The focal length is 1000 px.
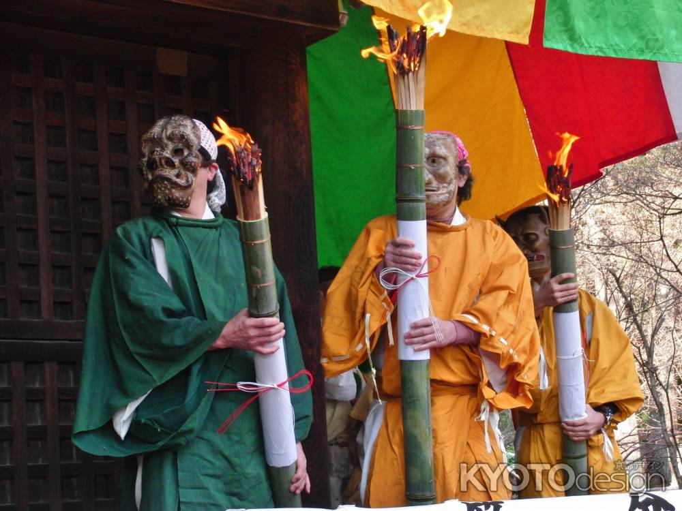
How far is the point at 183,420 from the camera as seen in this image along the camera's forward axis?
3.45m

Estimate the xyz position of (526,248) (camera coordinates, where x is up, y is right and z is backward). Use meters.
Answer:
(0.04, 0.97, -5.25)

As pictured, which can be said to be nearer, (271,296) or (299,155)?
(271,296)

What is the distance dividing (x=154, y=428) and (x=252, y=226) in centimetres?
78

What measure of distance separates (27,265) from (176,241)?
947 millimetres

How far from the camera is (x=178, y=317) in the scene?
3555 mm

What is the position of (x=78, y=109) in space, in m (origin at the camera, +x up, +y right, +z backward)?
(0.65, -1.17, -4.47)

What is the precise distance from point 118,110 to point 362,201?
1.81 m

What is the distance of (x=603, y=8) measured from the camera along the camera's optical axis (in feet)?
14.8

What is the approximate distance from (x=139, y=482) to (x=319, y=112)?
282cm

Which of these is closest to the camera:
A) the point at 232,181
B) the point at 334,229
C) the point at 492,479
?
the point at 232,181

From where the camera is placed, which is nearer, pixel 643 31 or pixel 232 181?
pixel 232 181

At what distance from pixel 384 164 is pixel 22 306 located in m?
2.50

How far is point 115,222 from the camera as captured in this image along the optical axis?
4547 mm

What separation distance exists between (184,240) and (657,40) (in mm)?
2442

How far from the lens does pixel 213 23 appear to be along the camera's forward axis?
14.7 ft

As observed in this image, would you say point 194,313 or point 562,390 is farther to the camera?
point 562,390

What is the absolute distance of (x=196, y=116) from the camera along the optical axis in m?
4.81

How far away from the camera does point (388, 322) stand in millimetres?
4062

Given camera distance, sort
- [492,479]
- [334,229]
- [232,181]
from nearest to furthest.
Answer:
1. [232,181]
2. [492,479]
3. [334,229]

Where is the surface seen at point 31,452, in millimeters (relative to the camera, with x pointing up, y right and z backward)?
(-826, -1299, -4219)

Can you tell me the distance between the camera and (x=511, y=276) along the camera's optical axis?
4.18m

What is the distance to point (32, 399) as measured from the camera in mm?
4246
